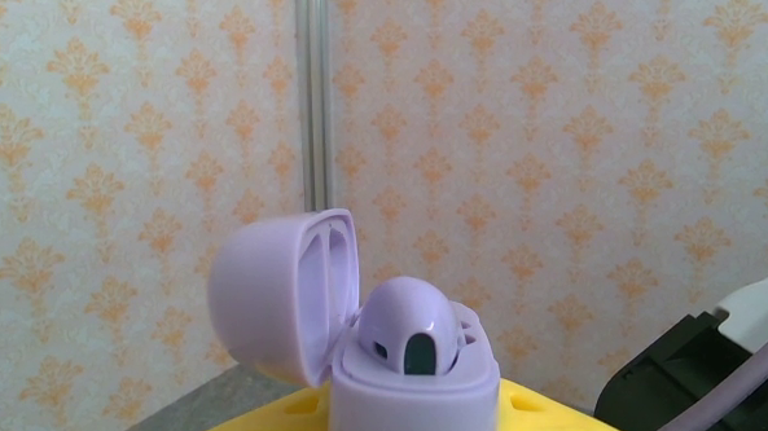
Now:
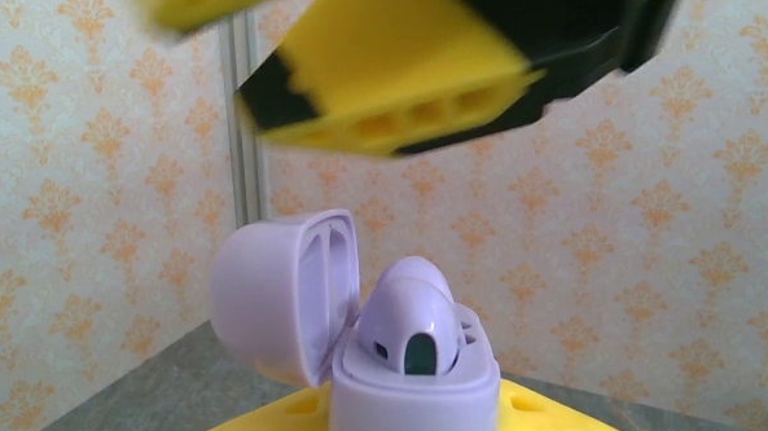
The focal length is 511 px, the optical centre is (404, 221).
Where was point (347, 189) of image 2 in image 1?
[407, 223]
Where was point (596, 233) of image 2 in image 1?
[640, 267]
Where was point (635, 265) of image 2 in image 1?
[680, 299]
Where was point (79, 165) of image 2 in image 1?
[183, 197]
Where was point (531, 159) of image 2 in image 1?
[576, 197]
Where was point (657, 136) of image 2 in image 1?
[697, 175]
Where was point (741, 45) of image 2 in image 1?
out of view
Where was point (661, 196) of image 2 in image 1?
[703, 231]
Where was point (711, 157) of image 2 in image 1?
[751, 194]
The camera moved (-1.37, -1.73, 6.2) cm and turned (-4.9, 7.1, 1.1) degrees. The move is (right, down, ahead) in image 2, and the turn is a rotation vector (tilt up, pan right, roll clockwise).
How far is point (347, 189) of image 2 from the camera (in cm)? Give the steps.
Match in image 1: (407, 223)
Lens distortion: small
With the camera's turn undone = (407, 223) rotated by (4.9, -7.1, -1.1) degrees = (343, 180)
Shift in y = 180 - 189 = -9 px, too small to triangulate
Depth by eye ≈ 71.4 cm
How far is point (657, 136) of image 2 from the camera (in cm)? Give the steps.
Match in image 1: (697, 175)
Lens distortion: small
With the camera's turn undone = (697, 175) rotated by (4.9, -7.1, -1.1) degrees = (620, 130)
Shift in x = 620 - 657 = -37 px
Pixels from centre = 620 - 404 = 216 px
Depth = (focal length × move right - pixels from centre × move ahead) / shift = (511 × (-1.37) - 216 × 6.2) / (-37) = (-700.07 - 1339.2) / (-37) = -2039.27 / (-37) = 55.1 cm
